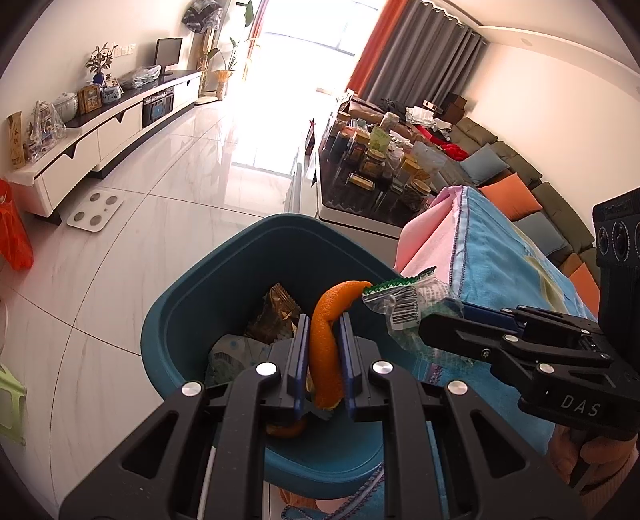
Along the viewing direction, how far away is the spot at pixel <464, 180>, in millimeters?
Maybe 1680mm.

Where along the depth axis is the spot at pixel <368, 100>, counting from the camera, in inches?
Somewhere near 109.3in.

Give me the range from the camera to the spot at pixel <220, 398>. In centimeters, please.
Approximately 6.5cm.

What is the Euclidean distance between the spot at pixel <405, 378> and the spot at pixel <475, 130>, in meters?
3.017m

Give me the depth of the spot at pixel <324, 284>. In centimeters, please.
Its depth is about 25.8cm.

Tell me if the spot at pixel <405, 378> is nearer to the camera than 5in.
Yep.

